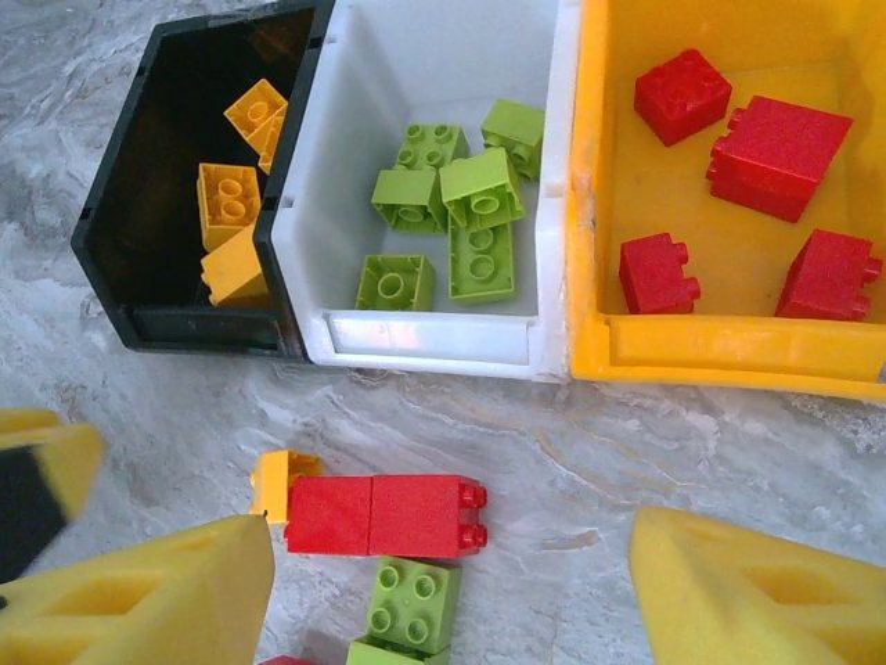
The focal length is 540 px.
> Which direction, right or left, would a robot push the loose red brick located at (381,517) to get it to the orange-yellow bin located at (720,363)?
right
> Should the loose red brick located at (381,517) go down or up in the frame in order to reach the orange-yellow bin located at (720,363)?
up
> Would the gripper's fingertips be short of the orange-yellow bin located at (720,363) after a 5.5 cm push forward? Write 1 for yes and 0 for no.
1
